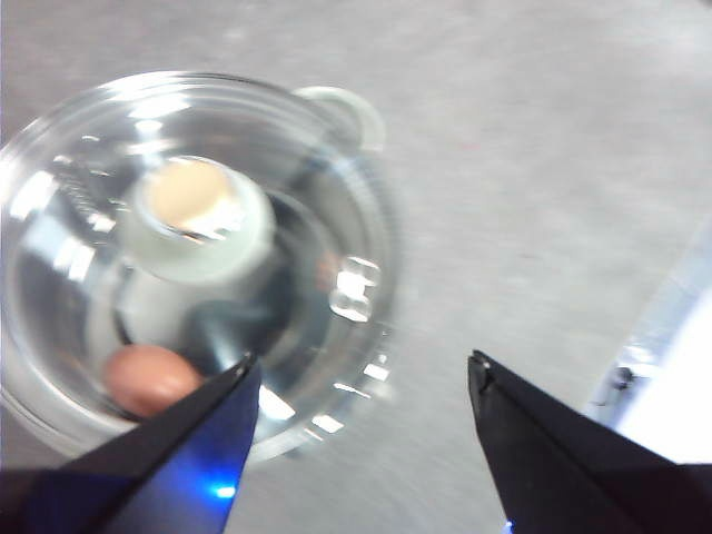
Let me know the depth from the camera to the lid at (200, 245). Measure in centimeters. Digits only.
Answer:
24.7
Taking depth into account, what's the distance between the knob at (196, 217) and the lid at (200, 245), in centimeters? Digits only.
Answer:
1.6
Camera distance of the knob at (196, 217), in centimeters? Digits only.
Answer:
23.8
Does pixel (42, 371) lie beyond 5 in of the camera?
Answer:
yes
